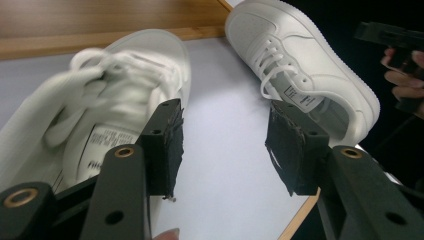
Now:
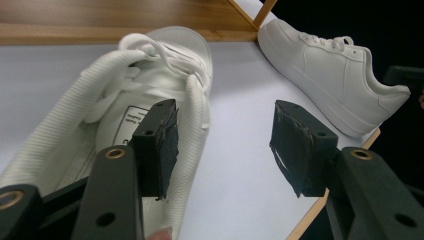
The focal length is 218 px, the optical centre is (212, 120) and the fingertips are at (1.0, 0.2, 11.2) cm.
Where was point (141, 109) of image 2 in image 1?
[109, 126]
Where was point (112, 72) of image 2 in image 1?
[61, 95]
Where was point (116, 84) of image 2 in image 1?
[74, 104]
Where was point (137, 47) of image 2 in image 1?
[92, 64]
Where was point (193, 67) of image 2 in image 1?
[160, 77]
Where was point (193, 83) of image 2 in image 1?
[155, 97]
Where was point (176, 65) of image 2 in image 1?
[143, 76]
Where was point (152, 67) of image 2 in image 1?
[119, 79]
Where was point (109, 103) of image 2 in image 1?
[74, 122]
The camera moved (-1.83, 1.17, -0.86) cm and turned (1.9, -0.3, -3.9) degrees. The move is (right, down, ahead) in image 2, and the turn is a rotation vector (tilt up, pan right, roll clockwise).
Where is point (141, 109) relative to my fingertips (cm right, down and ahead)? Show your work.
In image 1: (109, 126)
Lens distortion: small
Corrected for the turn = (109, 126) rotated by (-1.9, 0.3, 3.9) degrees = (110, 126)
Shift in x = 110 - 141 = -31 px
Pixels from centre = 110 - 212 = -102 px
Depth = (focal length * move right - pixels from centre * move ahead) / shift = (218 * (-1.83) - (-102) * (-0.86)) / (-31) = (-398.94 - 87.72) / (-31) = -486.66 / (-31) = 15.7 cm
Right of the camera = (x - centre x) * depth / focal length = (141 - 212) * 15.7 / 218 = -5.1 cm
Down from the camera = (y - centre y) * depth / focal length = (109 - 120) * 15.7 / 218 = -0.8 cm
Offset = (right, down, depth) - fingertips = (-5.1, -0.8, 15.7) - (1.0, 0.2, 11.2) = (-6.1, -1.0, 4.5) cm
Would the fingertips close on that exact spot? no
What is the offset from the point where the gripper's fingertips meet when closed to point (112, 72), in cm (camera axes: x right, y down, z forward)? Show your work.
In image 1: (61, 95)
Lens distortion: small
Corrected for the turn = (61, 95) rotated by (-1.9, 0.3, 3.9) degrees = (65, 92)
Shift in x = 65 - 112 = -47 px
Pixels from centre = 65 - 212 = -147 px
Depth = (focal length * move right - pixels from centre * move ahead) / shift = (218 * (-1.83) - (-147) * (-0.86)) / (-47) = (-398.94 - 126.42) / (-47) = -525.36 / (-47) = 11.2 cm
Right of the camera = (x - centre x) * depth / focal length = (112 - 212) * 11.2 / 218 = -5.1 cm
Down from the camera = (y - centre y) * depth / focal length = (72 - 120) * 11.2 / 218 = -2.5 cm
Offset = (right, down, depth) - fingertips = (-5.1, -2.5, 11.2) - (1.0, 0.2, 11.2) = (-6.1, -2.7, 0.0) cm
Would the fingertips close on that exact spot? no
